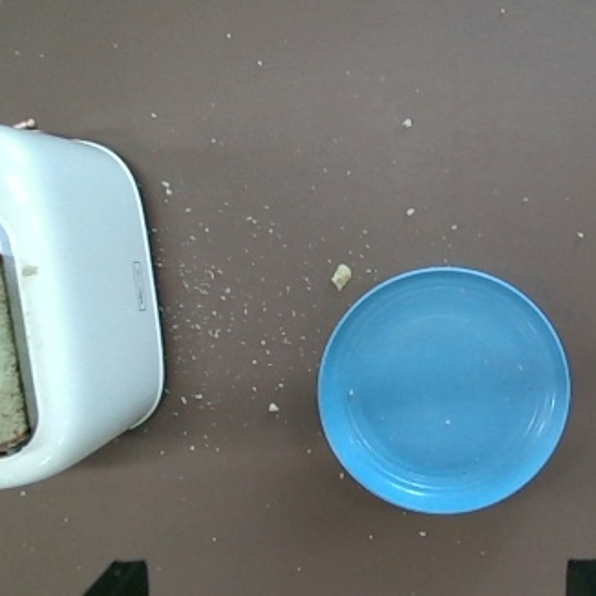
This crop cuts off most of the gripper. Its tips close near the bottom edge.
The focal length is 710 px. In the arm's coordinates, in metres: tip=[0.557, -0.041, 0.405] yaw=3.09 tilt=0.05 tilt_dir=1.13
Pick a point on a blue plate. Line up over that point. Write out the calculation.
Blue plate: at (445, 386)
Going straight down, the gripper lands at: (402, 316)
Error right in the picture ≈ 0.033 m
Error up in the picture ≈ -0.058 m
Picture right, in the arm's axes = (cos(yaw), sin(yaw)) = (cos(3.09), sin(3.09)) = (-0.999, 0.052)
Picture up, in the arm's axes = (-sin(yaw), cos(yaw)) = (-0.052, -0.999)
Move = error right × picture right + error up × picture up = 0.033 × (-0.999, 0.052) + (-0.058) × (-0.052, -0.999) = (-0.030, 0.060) m
New position = tip + move = (0.557, -0.041) + (-0.030, 0.060) = (0.527, 0.019) m
Length of the move = √((-0.030)² + 0.060²) = 0.067 m
Lined up before the move (within 0.02 m)? 0.067 ≥ 0.02, so no
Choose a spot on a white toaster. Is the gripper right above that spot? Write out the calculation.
White toaster: at (88, 282)
Going straight down, the gripper lands at: (402, 316)
Error right in the picture ≈ -0.195 m
Error up in the picture ≈ 0.043 m
Picture right, in the arm's axes = (cos(yaw), sin(yaw)) = (cos(3.09), sin(3.09)) = (-0.999, 0.052)
Picture up, in the arm's axes = (-sin(yaw), cos(yaw)) = (-0.052, -0.999)
Move = error right × picture right + error up × picture up = -0.195 × (-0.999, 0.052) + 0.043 × (-0.052, -0.999) = (0.193, -0.053) m
New position = tip + move = (0.557, -0.041) + (0.193, -0.053) = (0.750, -0.094) m
Length of the move = √(0.193² + (-0.053)²) = 0.200 m
Lined up (within 0.02 m)? 0.200 ≥ 0.02, so no
